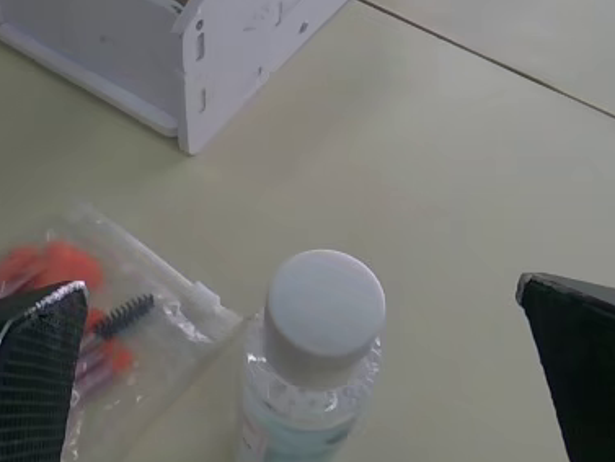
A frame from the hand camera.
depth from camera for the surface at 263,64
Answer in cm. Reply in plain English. It's 28.4 centimeters away.
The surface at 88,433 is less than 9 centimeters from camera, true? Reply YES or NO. NO
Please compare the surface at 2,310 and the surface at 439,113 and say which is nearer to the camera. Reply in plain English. The surface at 2,310, I think.
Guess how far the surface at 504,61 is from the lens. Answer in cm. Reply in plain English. Looks like 32.0 centimeters.
